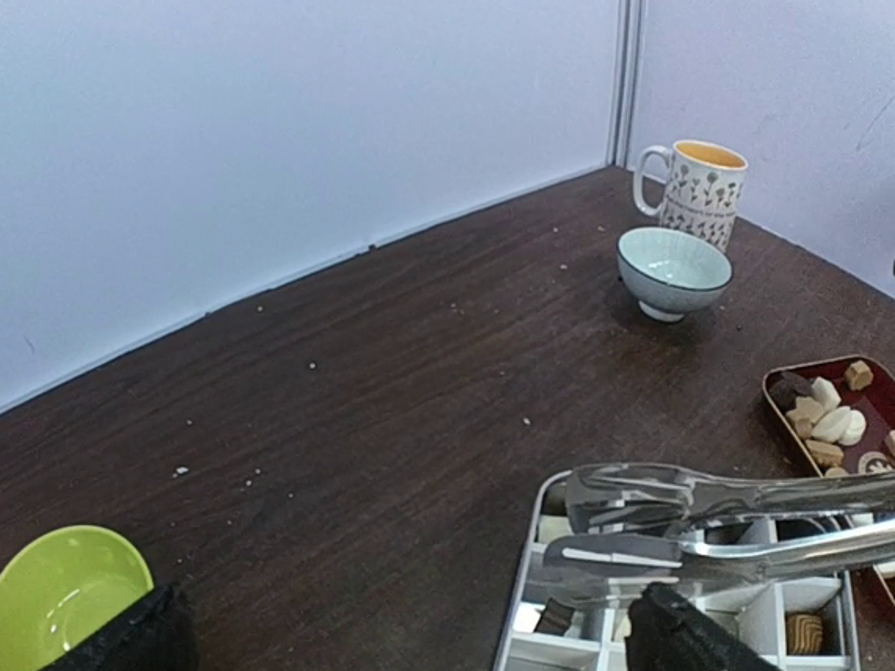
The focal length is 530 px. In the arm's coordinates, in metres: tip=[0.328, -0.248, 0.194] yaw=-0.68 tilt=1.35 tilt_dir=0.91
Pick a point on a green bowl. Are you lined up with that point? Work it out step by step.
Green bowl: pixel (77, 574)
Where the gripper would land if lowered vertically: below the picture
Error right in the picture ~ -0.210 m
Error up in the picture ~ 0.076 m
Picture right, in the arm's axes = (cos(yaw), sin(yaw)) = (cos(-0.68), sin(-0.68)) = (0.778, -0.629)
Picture up, in the arm's axes = (-sin(yaw), cos(yaw)) = (0.629, 0.778)
Move = error right * picture right + error up * picture up = -0.210 * (0.778, -0.629) + 0.076 * (0.629, 0.778) = (-0.116, 0.191) m
Goal = tip + move = (0.328, -0.248) + (-0.116, 0.191) = (0.212, -0.057) m
Length of the move = sqrt((-0.116)**2 + 0.191**2) = 0.223 m
Lined up (within 0.02 m)? 0.223 >= 0.02, so no
